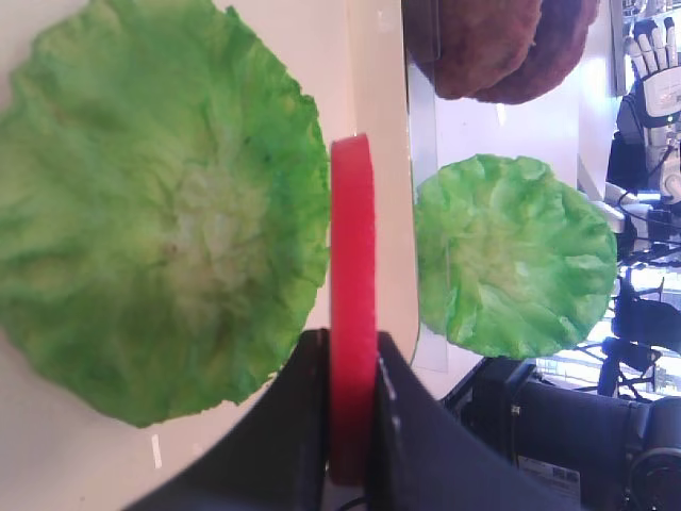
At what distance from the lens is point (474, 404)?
0.457 m

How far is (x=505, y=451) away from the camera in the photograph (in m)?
0.444

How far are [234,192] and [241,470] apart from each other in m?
0.111

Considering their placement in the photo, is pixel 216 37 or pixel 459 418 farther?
pixel 459 418

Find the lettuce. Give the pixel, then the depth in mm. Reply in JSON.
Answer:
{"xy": [161, 213], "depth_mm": 145}

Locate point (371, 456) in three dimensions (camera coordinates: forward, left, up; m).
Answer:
(0.092, -0.005, -0.039)

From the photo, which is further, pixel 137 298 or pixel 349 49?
pixel 349 49

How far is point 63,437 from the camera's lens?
14.7cm

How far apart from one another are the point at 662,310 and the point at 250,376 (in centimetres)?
366.5

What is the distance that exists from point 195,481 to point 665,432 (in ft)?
1.435

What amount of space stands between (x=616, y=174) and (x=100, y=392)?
1.294 meters

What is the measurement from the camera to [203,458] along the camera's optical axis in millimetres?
70

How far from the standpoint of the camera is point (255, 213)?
17.3 centimetres

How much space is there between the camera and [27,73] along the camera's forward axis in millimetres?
115

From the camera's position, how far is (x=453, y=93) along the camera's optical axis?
0.253 metres

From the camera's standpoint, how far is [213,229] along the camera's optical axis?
6.27 inches

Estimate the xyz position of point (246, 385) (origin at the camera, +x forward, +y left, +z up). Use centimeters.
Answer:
(17.1, 3.1, -5.0)

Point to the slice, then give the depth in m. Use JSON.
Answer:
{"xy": [352, 245], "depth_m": 0.092}
